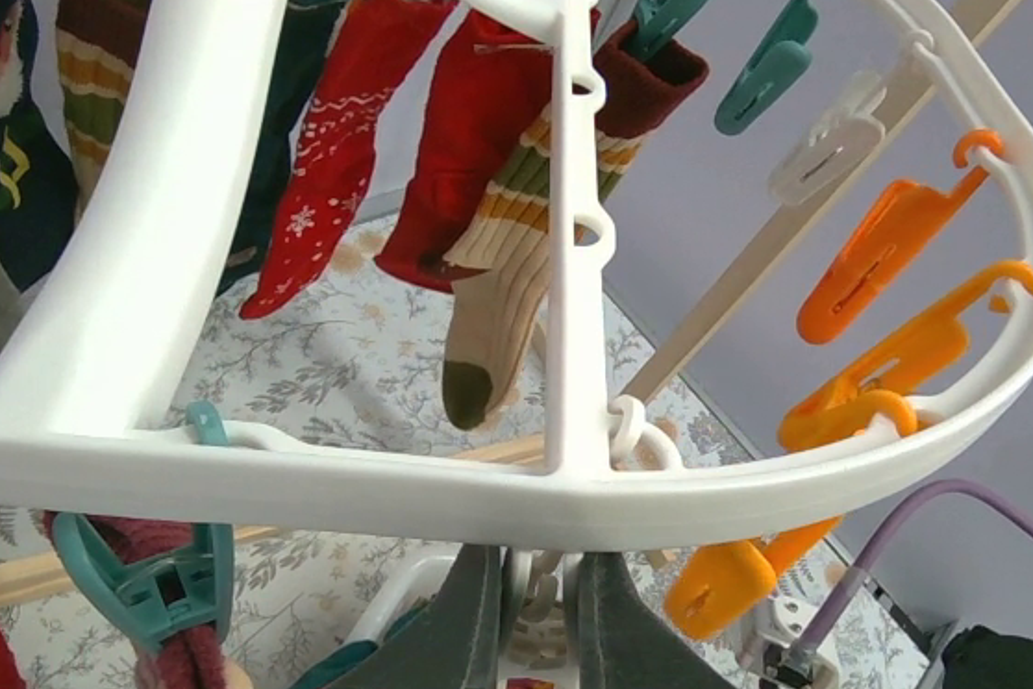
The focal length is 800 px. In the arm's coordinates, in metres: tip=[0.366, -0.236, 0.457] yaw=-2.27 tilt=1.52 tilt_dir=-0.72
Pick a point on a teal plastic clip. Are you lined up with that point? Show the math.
Teal plastic clip: pixel (191, 569)
Where the gripper would land if it went straight down: (545, 543)
Gap right in the picture ≈ -0.059 m
Gap up in the picture ≈ -0.012 m
Picture right, in the arm's axes = (cos(yaw), sin(yaw)) = (cos(-2.27), sin(-2.27)) = (-0.644, -0.765)
Picture up, in the arm's axes = (-sin(yaw), cos(yaw)) = (0.765, -0.644)
Move = gap right × picture right + gap up × picture up = -0.059 × (-0.644, -0.765) + (-0.012) × (0.765, -0.644) = (0.029, 0.053) m
Target = tip + move = (0.366, -0.236) + (0.029, 0.053) = (0.395, -0.183) m
Length of the move = √(0.029² + 0.053²) = 0.060 m
Lined up (within 0.02 m)? 0.060 ≥ 0.02, so no
